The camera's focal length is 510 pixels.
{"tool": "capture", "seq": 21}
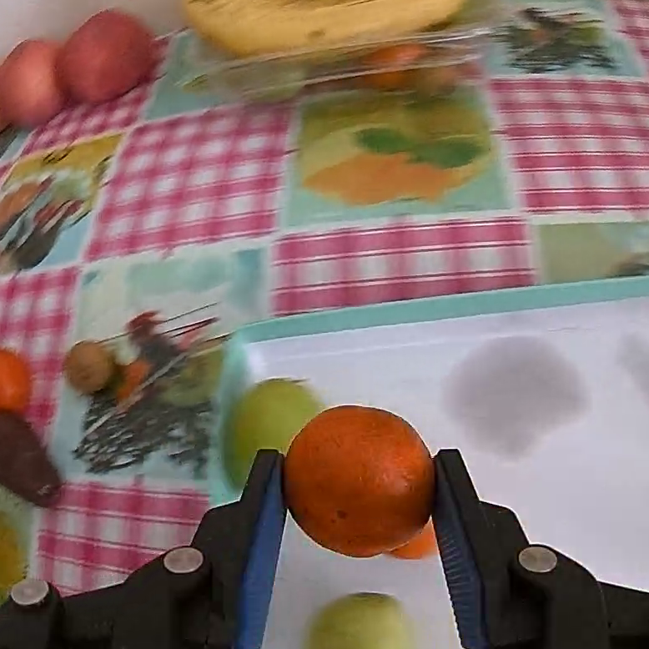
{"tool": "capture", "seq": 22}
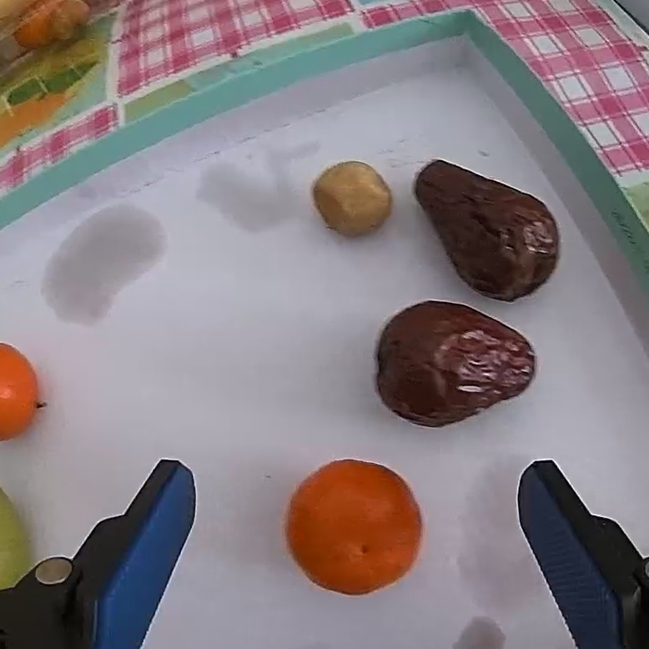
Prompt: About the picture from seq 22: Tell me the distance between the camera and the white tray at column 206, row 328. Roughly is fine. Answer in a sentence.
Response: Seen from the camera, the white tray at column 206, row 328 lies at a depth of 0.17 metres.

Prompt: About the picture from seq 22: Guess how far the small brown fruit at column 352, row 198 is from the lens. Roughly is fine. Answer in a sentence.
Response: The distance from the camera to the small brown fruit at column 352, row 198 is 0.16 metres.

